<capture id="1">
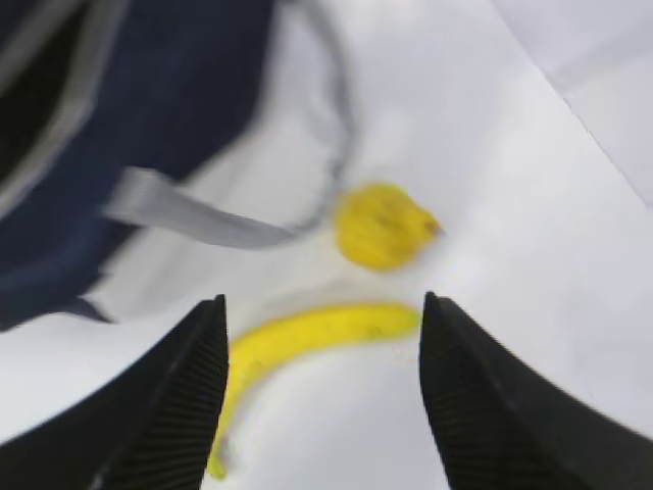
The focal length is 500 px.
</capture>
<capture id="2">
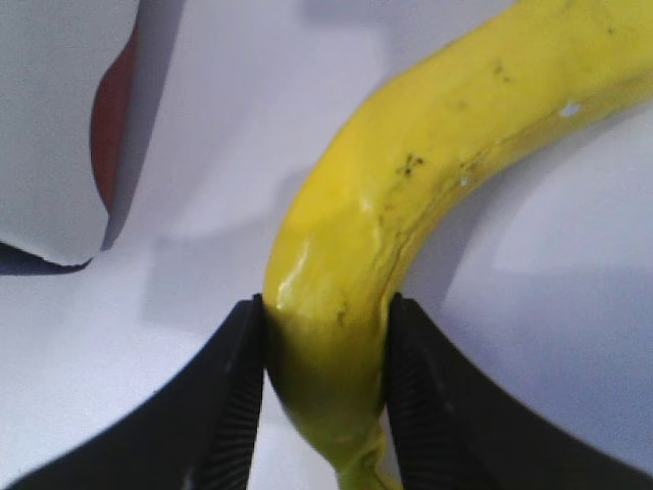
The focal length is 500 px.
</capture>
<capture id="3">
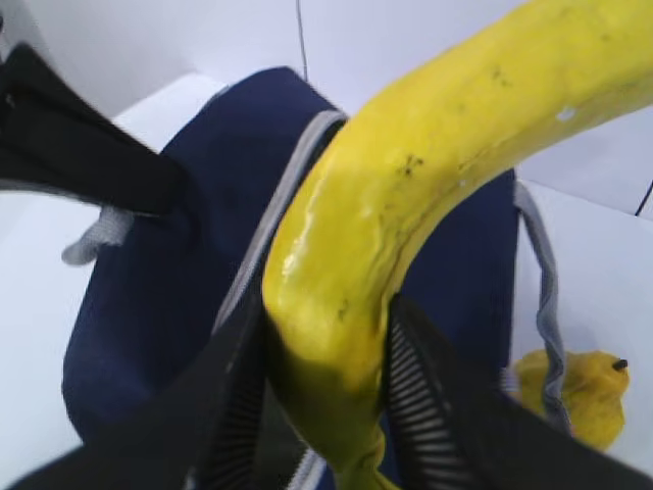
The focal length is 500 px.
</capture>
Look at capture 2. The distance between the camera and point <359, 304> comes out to 0.11 metres.
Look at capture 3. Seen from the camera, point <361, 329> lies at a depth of 0.11 metres.
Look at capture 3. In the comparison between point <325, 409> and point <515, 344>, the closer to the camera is point <325, 409>.
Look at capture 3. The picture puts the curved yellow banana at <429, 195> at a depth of 0.11 metres.
